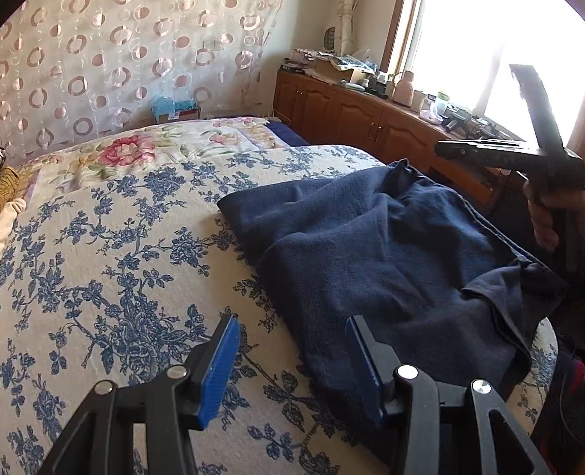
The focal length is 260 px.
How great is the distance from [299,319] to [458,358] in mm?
108

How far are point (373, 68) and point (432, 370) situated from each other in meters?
1.974

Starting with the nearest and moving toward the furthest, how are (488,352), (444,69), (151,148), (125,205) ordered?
(488,352) → (125,205) → (151,148) → (444,69)

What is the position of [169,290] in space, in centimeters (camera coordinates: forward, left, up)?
(17.6, 9.1, -3.8)

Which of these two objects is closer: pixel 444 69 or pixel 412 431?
pixel 412 431

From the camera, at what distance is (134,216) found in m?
0.229

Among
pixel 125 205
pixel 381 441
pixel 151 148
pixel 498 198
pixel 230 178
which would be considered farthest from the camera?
pixel 151 148

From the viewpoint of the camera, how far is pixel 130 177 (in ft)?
0.908

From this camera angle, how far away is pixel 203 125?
117.1cm

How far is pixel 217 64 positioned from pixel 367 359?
2.085 m

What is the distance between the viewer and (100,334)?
136mm

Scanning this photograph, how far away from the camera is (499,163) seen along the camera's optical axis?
0.177m

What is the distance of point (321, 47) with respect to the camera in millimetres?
1887

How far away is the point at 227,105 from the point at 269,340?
206.5 cm

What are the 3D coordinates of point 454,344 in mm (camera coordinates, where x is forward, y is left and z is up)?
(136, -105, -68)

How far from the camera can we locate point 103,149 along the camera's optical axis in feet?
2.875

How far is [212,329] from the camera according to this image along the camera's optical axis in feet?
0.523

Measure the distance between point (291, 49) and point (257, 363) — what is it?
2.333m

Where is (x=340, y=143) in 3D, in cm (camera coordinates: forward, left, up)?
(159.8, -30.8, 61.0)

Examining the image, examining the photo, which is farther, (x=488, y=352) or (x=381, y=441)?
(x=488, y=352)

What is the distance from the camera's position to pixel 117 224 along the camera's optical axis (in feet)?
0.711

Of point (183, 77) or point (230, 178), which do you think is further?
point (183, 77)

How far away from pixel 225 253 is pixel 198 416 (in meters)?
0.161
